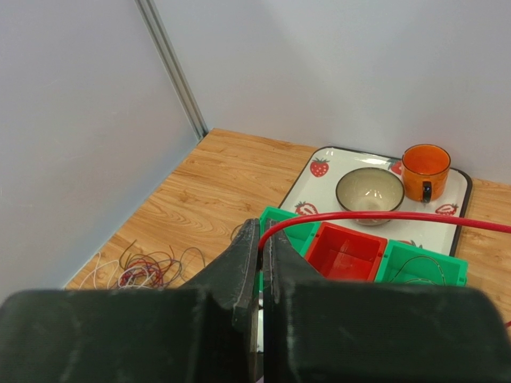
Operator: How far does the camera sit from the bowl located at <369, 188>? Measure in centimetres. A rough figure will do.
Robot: 72 centimetres
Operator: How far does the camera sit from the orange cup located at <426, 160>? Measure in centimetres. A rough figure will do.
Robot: 68 centimetres
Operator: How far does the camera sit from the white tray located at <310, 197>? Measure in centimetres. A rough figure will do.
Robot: 79 centimetres
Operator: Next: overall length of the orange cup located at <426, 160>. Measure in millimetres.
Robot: 115 millimetres
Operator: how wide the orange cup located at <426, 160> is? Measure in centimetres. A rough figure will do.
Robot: 8 centimetres
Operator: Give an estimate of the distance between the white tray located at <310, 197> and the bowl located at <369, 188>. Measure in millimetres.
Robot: 134 millimetres
